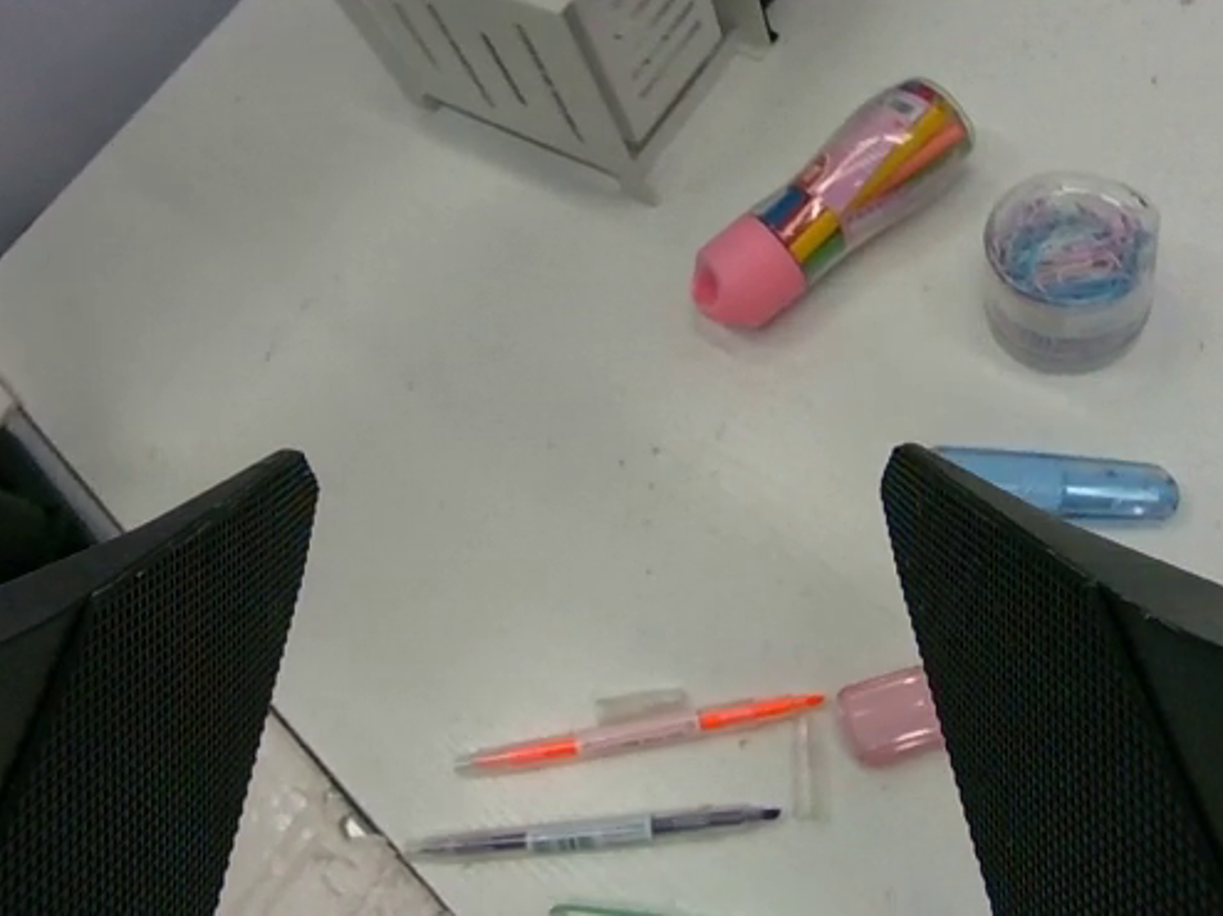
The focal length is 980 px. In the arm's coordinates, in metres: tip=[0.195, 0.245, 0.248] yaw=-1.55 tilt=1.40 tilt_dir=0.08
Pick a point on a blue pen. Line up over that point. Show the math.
Blue pen: pixel (1078, 488)
Going straight down, the gripper lands at: (844, 695)
Gap right in the picture ≈ 0.089 m
Gap up in the picture ≈ 0.064 m
Picture right, in the arm's axes = (cos(yaw), sin(yaw)) = (cos(-1.55), sin(-1.55)) = (0.021, -1.000)
Picture up, in the arm's axes = (-sin(yaw), cos(yaw)) = (1.000, 0.021)
Move = gap right × picture right + gap up × picture up = 0.089 × (0.021, -1.000) + 0.064 × (1.000, 0.021) = (0.066, -0.088) m
New position = tip + move = (0.195, 0.245) + (0.066, -0.088) = (0.261, 0.157) m
Distance to move = √(0.066² + (-0.088)²) = 0.110 m
Lined up already (within 0.02 m)? 0.110 ≥ 0.02, so no
